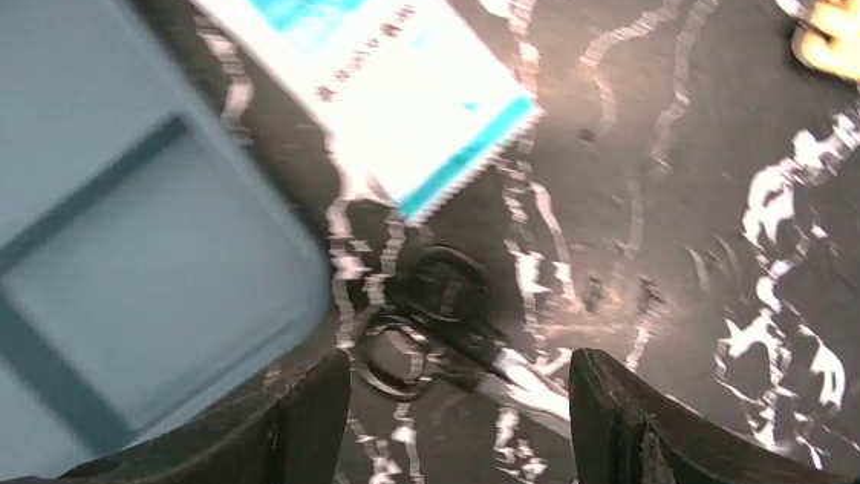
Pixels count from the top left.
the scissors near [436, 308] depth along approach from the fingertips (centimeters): 5.5
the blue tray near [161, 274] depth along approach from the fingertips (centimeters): 6.1
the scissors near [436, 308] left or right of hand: left
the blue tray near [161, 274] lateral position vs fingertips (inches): 4.3 left
